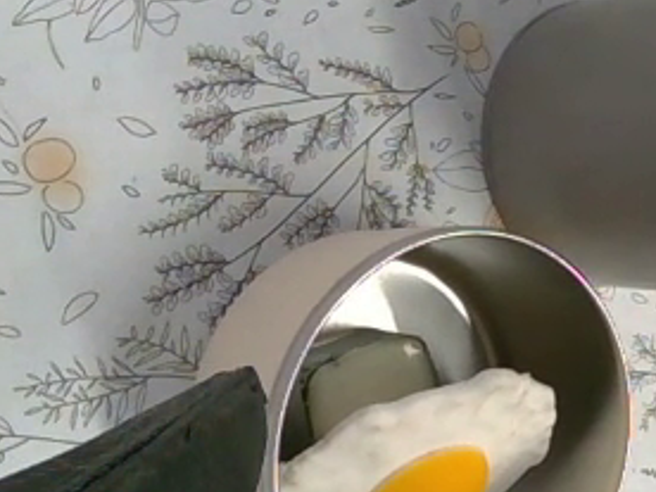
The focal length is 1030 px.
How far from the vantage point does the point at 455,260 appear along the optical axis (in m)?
0.317

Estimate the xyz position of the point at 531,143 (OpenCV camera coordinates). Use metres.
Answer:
(0.066, -0.033, 0.327)

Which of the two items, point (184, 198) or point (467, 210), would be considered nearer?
point (184, 198)

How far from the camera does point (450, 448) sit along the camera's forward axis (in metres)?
0.279

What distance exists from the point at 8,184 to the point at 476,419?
0.441ft

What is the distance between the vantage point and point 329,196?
0.323 m

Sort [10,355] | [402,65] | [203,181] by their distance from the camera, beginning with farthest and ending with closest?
1. [402,65]
2. [203,181]
3. [10,355]

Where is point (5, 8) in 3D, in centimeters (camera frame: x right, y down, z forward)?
(-7.8, -6.0, 28.4)

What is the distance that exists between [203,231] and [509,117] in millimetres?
106

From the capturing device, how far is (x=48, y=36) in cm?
28.9

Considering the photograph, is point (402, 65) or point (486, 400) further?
point (402, 65)

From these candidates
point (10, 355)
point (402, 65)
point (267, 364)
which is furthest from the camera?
point (402, 65)

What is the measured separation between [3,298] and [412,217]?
122 millimetres

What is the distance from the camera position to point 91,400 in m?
0.294

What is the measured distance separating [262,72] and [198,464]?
0.200 metres

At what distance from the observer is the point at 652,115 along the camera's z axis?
0.906ft

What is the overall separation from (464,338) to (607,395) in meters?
0.057

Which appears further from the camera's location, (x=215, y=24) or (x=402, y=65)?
(x=402, y=65)

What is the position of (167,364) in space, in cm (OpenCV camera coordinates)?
(-4.3, 3.4, 30.3)

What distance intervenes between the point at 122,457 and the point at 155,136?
0.195m

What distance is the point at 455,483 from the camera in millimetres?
288

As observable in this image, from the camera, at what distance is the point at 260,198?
314 mm

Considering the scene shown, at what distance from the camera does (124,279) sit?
298 mm
